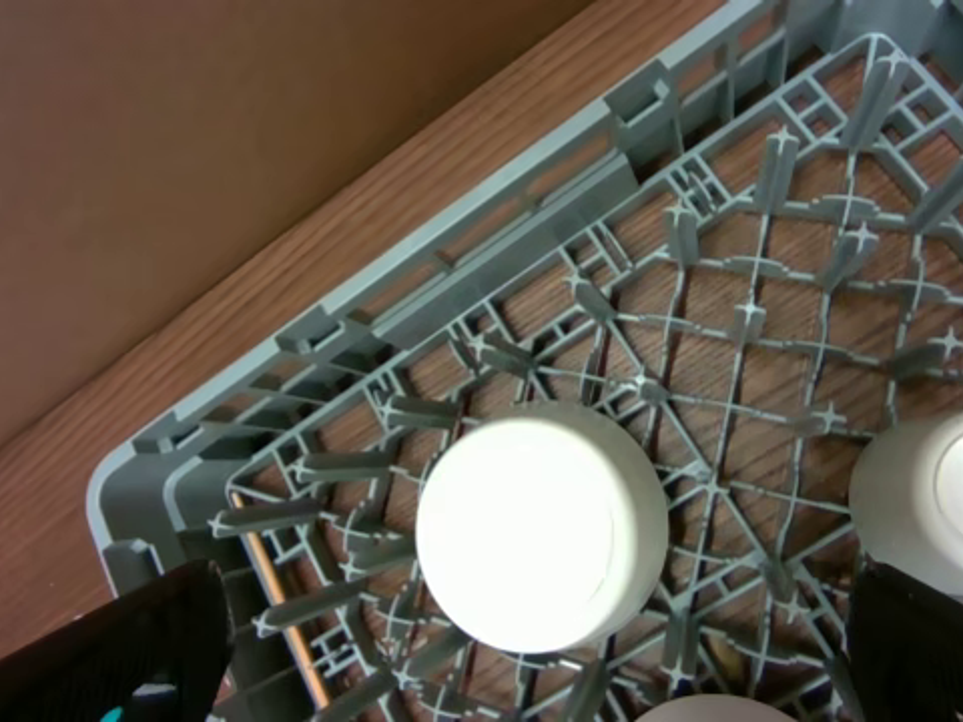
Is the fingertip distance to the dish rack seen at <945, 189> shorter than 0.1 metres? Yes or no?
No
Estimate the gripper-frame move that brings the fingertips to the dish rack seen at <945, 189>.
Right by 0.177 metres / up by 0.022 metres / forward by 0.216 metres
